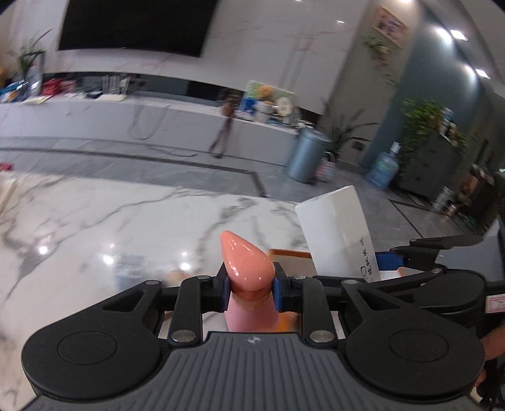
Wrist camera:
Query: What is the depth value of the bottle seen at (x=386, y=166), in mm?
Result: Around 2276 millimeters.
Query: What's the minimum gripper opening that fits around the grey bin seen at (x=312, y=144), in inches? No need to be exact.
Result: Around 9 inches.
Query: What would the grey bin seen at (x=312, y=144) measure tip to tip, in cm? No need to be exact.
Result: Around 42 centimeters.
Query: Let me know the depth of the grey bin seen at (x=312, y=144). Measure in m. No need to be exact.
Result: Around 1.67 meters.
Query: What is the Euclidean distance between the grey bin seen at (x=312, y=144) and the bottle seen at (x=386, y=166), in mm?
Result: Around 1198 millimeters.
